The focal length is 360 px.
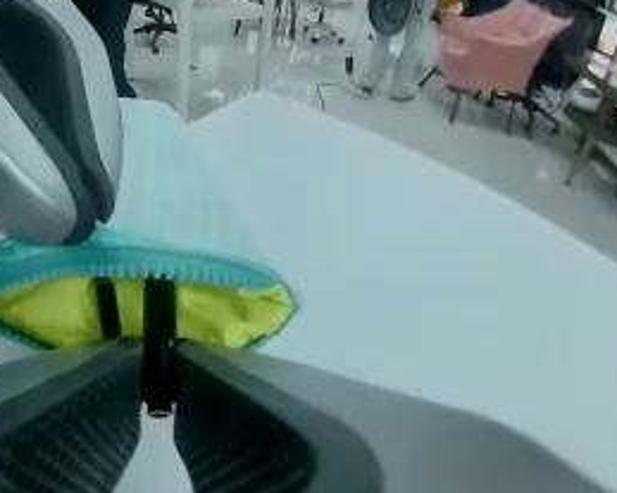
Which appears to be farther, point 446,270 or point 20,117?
point 446,270

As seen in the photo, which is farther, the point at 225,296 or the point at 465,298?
the point at 465,298

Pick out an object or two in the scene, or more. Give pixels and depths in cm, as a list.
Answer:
- slim black pen (158, 325): 11.8 cm

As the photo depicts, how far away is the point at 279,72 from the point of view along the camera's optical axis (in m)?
2.420

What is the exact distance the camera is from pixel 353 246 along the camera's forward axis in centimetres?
28.3

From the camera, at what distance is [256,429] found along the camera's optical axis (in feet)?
0.271

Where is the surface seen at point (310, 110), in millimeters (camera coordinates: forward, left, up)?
(420, -9, 157)

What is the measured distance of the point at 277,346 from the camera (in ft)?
0.690

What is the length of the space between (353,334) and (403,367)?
0.115 ft

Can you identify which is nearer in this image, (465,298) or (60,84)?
(60,84)

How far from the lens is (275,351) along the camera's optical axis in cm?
20.8

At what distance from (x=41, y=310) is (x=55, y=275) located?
22 mm

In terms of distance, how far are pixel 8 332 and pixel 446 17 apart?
295.4 cm

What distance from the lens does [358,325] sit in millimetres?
237

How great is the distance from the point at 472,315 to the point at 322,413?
0.719ft

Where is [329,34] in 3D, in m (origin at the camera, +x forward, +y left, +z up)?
(3.404, -0.341, 2.089)

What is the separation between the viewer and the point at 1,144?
0.066 metres

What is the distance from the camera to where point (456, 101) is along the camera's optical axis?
2.416 m
